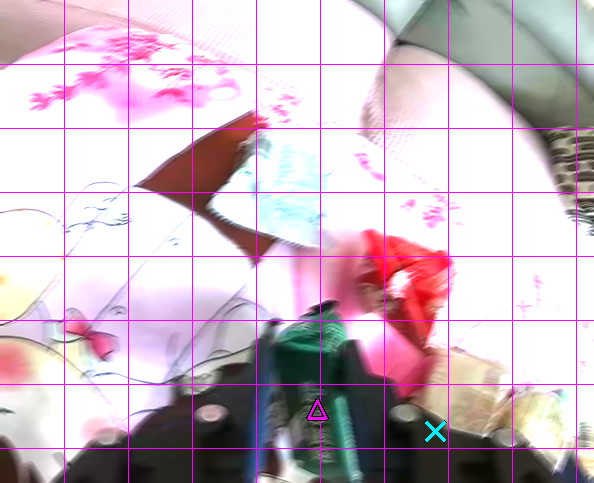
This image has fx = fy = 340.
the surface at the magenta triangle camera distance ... 0.11 m.
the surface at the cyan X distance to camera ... 0.06 m.
